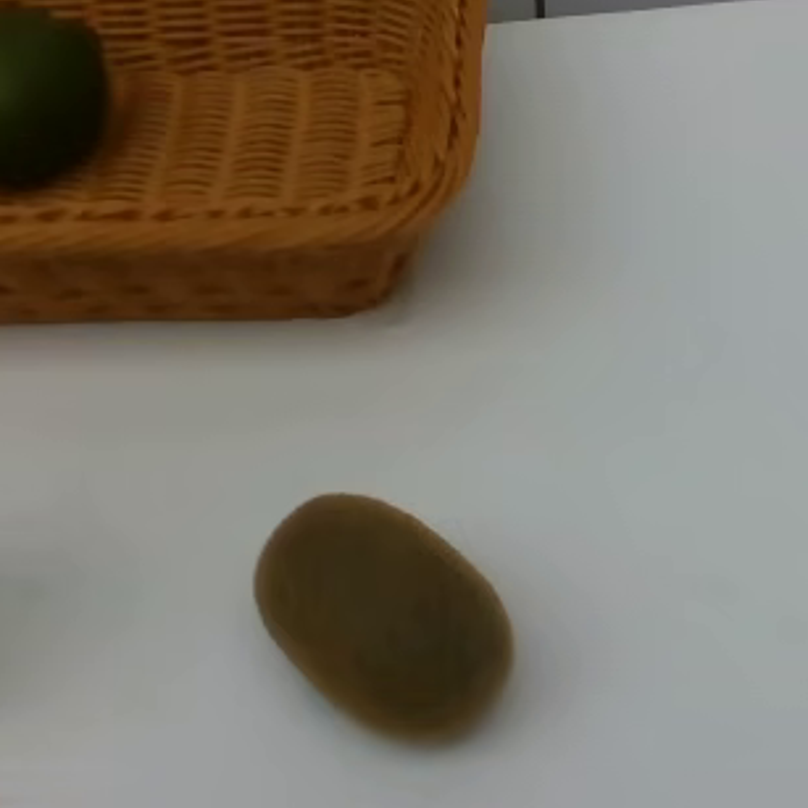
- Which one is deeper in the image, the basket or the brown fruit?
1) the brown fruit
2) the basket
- 2
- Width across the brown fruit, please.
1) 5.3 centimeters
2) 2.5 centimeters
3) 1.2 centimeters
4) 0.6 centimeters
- 1
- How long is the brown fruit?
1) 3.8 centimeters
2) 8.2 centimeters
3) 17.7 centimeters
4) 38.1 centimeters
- 2
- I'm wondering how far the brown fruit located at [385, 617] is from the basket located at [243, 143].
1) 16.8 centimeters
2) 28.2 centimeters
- 2
